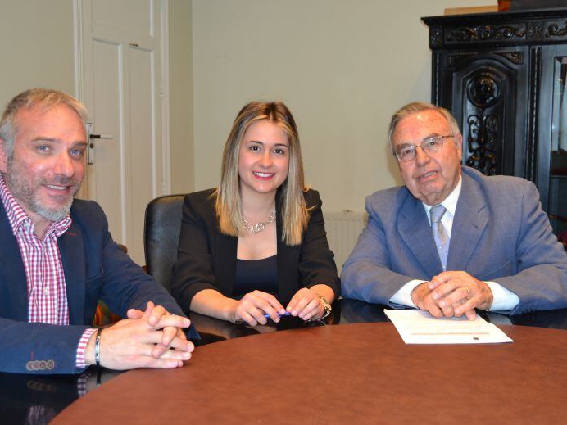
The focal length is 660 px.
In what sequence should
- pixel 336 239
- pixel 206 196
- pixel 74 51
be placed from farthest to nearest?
pixel 336 239
pixel 74 51
pixel 206 196

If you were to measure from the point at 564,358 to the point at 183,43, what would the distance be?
4939 mm

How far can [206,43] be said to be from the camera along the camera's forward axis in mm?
5780

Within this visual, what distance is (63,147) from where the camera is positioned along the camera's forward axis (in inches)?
68.4

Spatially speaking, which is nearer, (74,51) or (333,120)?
(74,51)

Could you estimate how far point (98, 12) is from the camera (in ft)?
15.3

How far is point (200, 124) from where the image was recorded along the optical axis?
5.88 m

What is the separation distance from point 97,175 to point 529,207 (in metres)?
3.33

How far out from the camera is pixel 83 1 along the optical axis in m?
4.48

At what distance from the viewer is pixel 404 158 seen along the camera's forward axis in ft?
7.38

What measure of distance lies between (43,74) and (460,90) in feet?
8.38

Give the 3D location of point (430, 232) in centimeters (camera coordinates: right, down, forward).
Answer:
(47, 6, 213)

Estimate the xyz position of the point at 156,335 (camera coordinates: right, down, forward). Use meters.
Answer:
(-0.25, 0.24, 1.31)

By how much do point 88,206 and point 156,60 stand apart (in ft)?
12.1

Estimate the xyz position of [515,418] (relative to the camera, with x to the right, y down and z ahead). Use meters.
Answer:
(0.35, 0.31, 1.01)

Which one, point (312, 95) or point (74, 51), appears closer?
point (74, 51)

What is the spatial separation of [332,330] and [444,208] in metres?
0.90

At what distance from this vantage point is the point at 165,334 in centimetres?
130

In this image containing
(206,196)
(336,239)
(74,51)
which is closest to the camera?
(206,196)

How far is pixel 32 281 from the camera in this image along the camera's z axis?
1684 millimetres

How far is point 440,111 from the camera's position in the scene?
2288mm

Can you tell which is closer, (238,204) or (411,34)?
(238,204)

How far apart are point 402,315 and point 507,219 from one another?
668 millimetres
